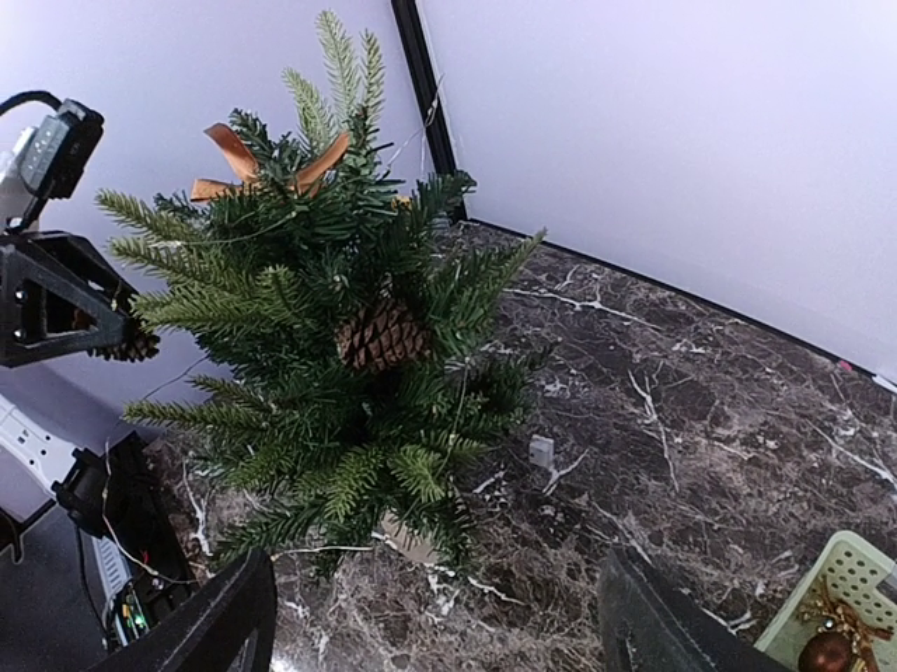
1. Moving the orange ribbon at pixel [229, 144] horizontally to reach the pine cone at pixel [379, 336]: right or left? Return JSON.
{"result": "right"}
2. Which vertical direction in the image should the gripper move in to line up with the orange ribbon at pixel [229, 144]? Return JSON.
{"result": "up"}
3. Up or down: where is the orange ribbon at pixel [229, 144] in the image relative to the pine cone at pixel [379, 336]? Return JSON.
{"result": "up"}
